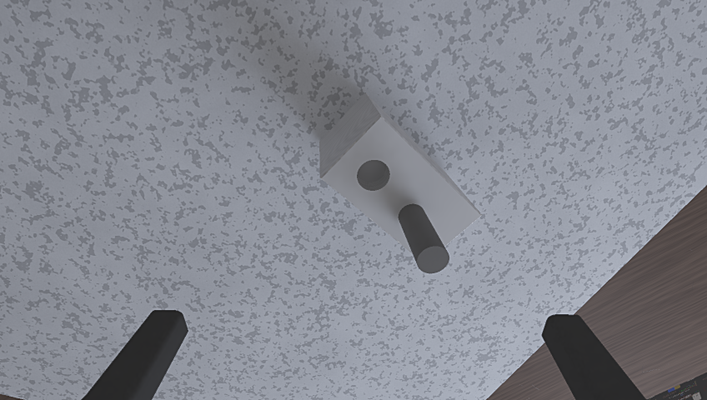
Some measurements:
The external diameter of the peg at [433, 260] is 1 centimeter.
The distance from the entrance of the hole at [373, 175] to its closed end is 1 centimeter.
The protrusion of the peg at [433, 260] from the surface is 3 centimeters.
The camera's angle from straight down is 26°.
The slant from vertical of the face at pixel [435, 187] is 90°.
